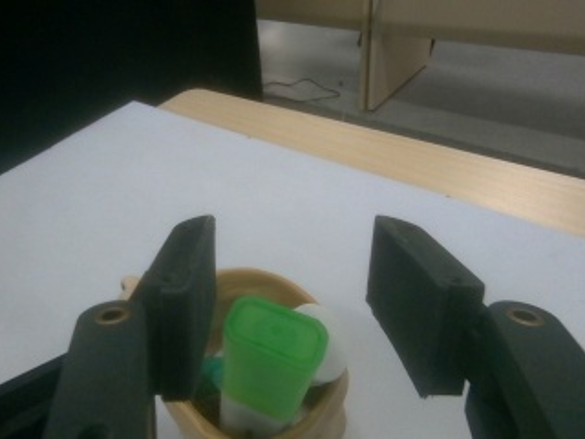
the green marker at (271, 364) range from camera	3.7 in
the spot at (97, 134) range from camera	17.4 in
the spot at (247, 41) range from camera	51.7 in
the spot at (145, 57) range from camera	36.9 in
